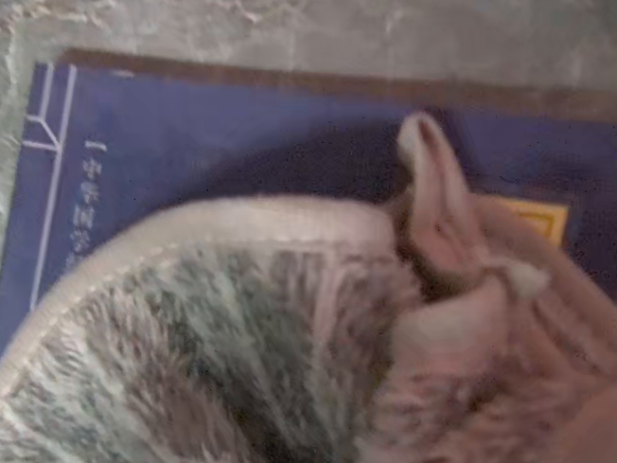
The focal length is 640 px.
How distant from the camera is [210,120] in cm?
14.9

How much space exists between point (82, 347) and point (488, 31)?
11.2cm

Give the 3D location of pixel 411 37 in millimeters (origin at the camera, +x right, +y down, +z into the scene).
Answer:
(21, -41, 161)

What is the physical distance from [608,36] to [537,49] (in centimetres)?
1.4

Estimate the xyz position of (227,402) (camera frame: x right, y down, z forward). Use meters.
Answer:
(-0.017, 0.032, 0.126)

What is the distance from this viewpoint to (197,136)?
14.8 cm

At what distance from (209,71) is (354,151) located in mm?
41

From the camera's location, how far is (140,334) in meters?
0.124

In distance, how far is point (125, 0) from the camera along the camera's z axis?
0.162 metres

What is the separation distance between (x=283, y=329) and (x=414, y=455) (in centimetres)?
3.1

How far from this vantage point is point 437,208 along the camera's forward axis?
0.133 meters

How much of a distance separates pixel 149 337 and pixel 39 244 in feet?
0.137

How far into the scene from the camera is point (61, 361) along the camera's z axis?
0.124 metres

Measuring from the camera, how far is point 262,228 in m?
0.120

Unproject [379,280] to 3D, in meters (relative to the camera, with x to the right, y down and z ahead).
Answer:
(0.012, 0.009, 0.119)

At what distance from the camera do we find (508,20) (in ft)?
0.531

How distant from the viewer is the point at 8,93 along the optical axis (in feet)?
0.519

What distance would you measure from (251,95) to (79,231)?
0.161 feet
